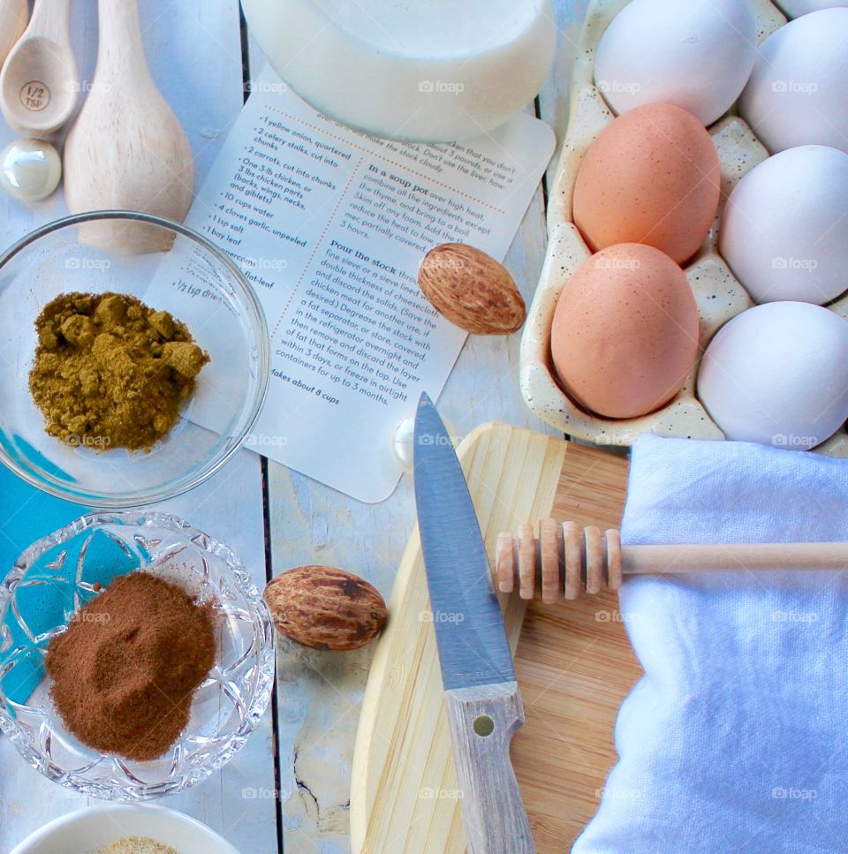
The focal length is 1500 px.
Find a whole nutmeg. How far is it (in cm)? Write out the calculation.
Pixel: (325, 608)
Opposite edges: (263, 594), (385, 621)
Size in the image = √((385 - 263)² + (621 - 594)²) = 125 px
Actual size ≈ 4.0 cm
Depth = focal length · actual size / size in the image = 1500 · 4.0 / 125 = 48.0 cm
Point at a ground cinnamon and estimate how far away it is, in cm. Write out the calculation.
Pixel: (132, 667)
Opposite edges: (94, 746), (171, 584)
Size in the image = √((171 - 94)² + (746 - 584)²) = 179 px
Actual size ≈ 5.7 cm
Depth = focal length · actual size / size in the image = 1500 · 5.7 / 179 = 47.8 cm
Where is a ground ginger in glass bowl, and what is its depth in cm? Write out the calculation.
Pixel: (112, 370)
Opposite edges: (36, 352), (193, 388)
Size in the image = √((193 - 36)² + (388 - 352)²) = 161 px
Actual size ≈ 5.2 cm
Depth = focal length · actual size / size in the image = 1500 · 5.2 / 161 = 48.4 cm
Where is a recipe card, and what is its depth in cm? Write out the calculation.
Pixel: (352, 268)
Opposite edges: (321, 480), (374, 138)
Size in the image = √((374 - 321)² + (480 - 138)²) = 346 px
Actual size ≈ 12.0 cm
Depth = focal length · actual size / size in the image = 1500 · 12.0 / 346 = 52.0 cm
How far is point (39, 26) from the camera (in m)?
0.507
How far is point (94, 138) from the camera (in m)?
0.501
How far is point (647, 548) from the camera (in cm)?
46.0
